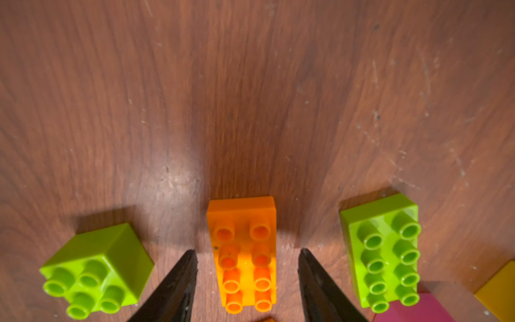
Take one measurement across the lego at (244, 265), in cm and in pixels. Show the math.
True span ≈ 5.3 cm
Edge pixels: (240, 198), (247, 305)
Span in pixels = √((247 − 240)² + (305 − 198)²) = 107 px
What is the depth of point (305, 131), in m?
0.079
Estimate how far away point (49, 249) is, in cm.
10.1
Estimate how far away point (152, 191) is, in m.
0.088
